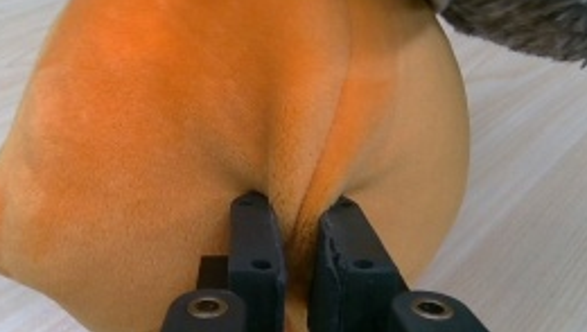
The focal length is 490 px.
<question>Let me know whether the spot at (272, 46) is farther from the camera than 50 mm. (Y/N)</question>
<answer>Y</answer>
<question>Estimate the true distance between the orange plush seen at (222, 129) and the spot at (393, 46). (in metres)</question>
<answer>I get 0.040 m.</answer>
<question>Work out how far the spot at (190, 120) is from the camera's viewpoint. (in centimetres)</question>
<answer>About 9.5 cm.</answer>
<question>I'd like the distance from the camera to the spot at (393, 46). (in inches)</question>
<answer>Around 4.2 in.</answer>
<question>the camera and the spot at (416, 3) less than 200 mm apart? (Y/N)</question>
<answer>Y</answer>
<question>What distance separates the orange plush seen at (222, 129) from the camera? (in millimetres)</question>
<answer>Approximately 97 mm.</answer>
